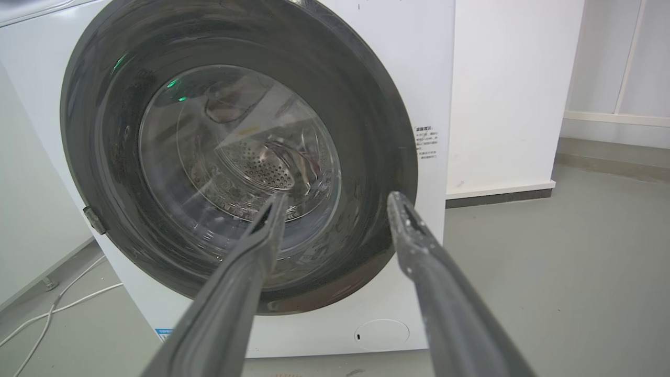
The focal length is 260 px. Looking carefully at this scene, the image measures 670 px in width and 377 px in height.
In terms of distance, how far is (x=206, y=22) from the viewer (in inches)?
10.85

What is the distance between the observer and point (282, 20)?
0.860 feet

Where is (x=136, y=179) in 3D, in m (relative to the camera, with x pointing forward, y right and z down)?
(0.386, -0.297, -0.011)

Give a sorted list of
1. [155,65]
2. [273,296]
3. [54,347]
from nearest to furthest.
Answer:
[155,65] < [273,296] < [54,347]

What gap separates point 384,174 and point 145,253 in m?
0.405

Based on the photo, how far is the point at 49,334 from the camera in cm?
77.9

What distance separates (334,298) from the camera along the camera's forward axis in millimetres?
405

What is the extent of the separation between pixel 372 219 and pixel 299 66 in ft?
0.687

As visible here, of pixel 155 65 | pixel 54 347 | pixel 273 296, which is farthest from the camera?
pixel 54 347

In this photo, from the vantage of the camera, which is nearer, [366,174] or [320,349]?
[366,174]

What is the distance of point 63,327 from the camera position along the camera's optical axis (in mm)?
801

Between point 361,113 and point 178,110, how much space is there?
262mm

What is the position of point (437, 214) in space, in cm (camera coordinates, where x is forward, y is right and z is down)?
(37.5, 15.3, 4.0)

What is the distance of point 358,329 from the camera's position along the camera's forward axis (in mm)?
520

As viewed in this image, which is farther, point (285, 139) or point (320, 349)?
point (320, 349)

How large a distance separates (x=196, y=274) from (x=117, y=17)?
37.4 centimetres

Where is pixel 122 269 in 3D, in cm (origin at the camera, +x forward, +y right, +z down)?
(48.5, -40.3, 15.9)

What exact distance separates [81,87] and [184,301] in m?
0.401

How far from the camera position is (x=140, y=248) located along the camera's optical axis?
1.367 ft

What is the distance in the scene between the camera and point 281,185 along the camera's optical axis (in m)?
0.442

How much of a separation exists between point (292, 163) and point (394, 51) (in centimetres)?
22.0

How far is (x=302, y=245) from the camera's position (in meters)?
0.421

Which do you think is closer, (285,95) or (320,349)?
(285,95)
